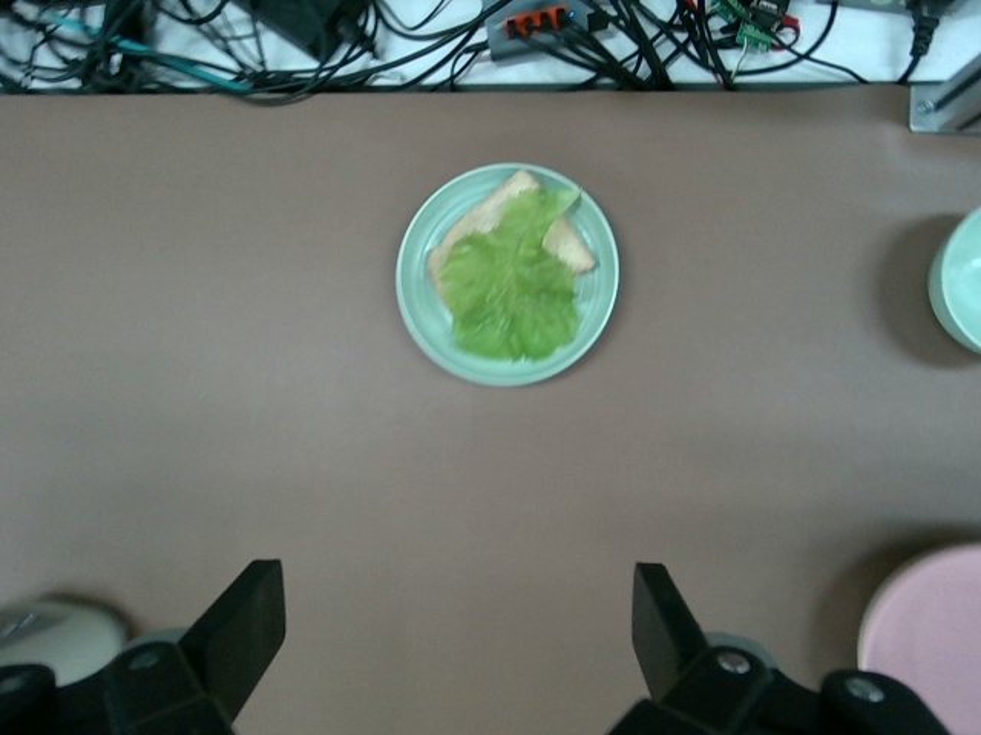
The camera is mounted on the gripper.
- The mint-green plate at (426, 317) - up or down from the gripper's centerline in the wrist image?
- Up.
- Is the mint-green plate at (426, 317) beyond where the jaws end up after a 180 mm advance along their pointing direction? (Y/N)
- Y.
- From the jaws, how far left or right is the mint-green plate at (426, 317)?
- Left: 52 mm.
